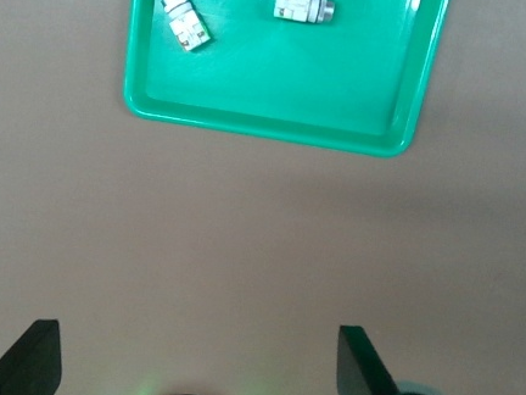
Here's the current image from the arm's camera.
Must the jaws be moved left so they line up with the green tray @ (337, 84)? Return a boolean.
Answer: False
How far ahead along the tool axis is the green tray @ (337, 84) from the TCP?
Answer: 40.2 centimeters
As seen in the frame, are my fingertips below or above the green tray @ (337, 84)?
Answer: Below
